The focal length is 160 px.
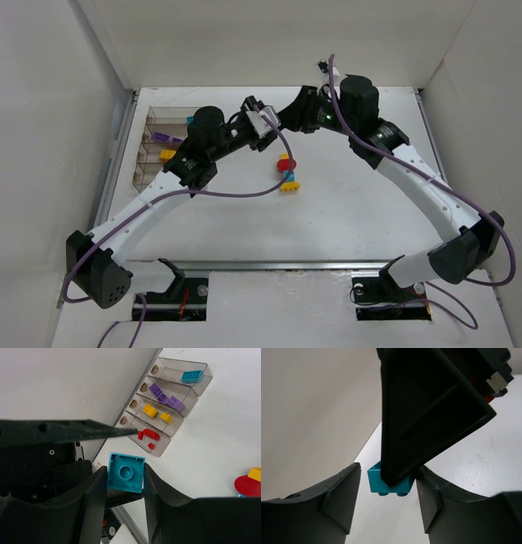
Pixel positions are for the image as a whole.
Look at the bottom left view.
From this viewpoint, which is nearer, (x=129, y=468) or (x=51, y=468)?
(x=129, y=468)

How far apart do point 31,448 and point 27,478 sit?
0.028 meters

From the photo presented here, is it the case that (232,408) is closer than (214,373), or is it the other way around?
(232,408)

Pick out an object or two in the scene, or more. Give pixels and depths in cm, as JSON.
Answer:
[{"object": "container", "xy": [205, 379], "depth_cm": 51.5}, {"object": "teal lego", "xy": [126, 472], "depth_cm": 14.5}]

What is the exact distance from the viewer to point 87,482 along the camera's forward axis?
10.1cm

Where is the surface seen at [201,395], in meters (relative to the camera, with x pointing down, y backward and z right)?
(-0.164, -0.513, 0.224)

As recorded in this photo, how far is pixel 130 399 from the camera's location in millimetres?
842

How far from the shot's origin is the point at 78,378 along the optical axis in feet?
2.145

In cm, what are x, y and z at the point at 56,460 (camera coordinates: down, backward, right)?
(1.4, -17.3, -8.0)

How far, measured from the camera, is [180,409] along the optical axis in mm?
505

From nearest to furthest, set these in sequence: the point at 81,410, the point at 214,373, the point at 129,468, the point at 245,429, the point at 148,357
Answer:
1. the point at 129,468
2. the point at 245,429
3. the point at 214,373
4. the point at 81,410
5. the point at 148,357

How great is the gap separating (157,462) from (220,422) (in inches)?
8.87

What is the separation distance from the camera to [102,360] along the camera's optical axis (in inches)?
26.66

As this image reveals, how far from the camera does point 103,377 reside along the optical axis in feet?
2.343

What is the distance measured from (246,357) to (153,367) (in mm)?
305

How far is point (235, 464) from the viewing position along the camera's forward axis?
0.393m

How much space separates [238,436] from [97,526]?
1.424ft

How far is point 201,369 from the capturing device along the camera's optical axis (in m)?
0.502
